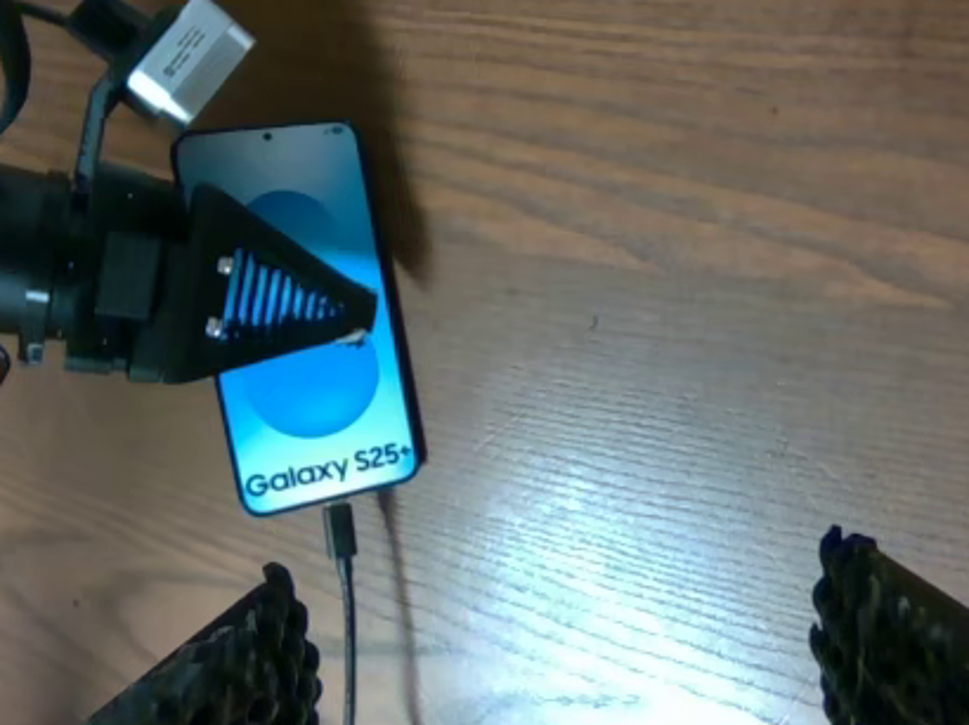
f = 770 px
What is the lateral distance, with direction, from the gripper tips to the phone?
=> 9.1 centimeters left
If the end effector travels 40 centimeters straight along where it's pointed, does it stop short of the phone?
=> no
